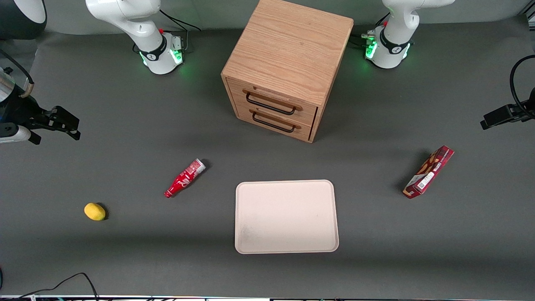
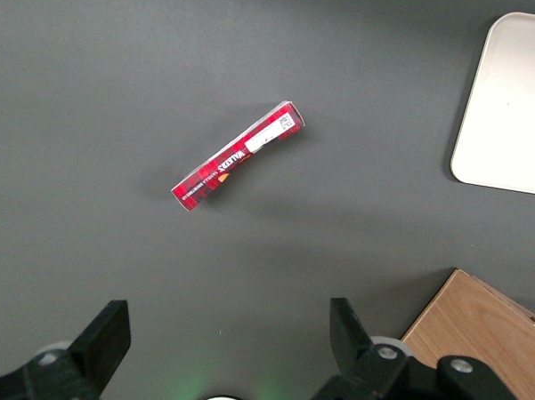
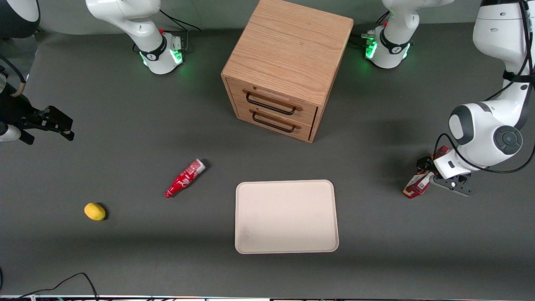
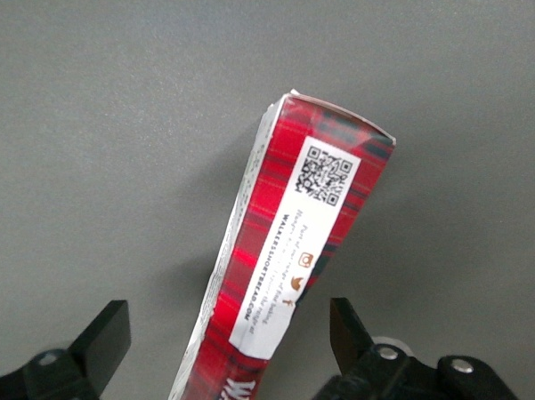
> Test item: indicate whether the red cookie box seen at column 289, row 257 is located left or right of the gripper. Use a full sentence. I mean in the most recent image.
Compared with the jaws, the red cookie box seen at column 289, row 257 is off to the right.
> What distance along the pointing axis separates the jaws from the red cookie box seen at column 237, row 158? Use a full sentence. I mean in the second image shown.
Only counting the approach direction, the red cookie box seen at column 237, row 158 is forward of the fingertip plane by 32.6 cm.
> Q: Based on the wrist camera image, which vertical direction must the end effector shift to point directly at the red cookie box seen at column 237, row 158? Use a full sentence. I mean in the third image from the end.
In the camera picture, the vertical way to aim at the red cookie box seen at column 237, row 158 is up.
